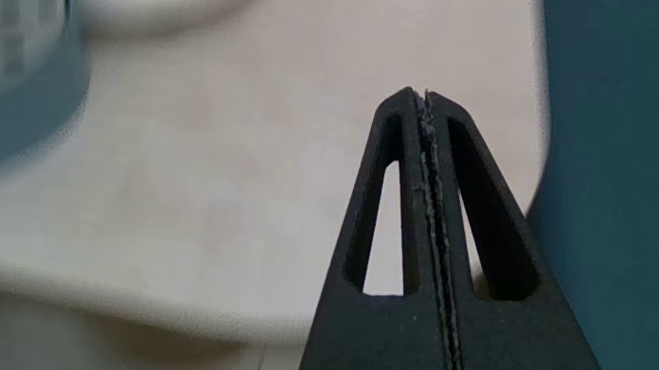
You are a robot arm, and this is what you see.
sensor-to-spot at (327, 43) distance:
13.6 inches
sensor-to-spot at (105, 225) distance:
10.3 inches
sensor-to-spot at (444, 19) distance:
14.6 inches
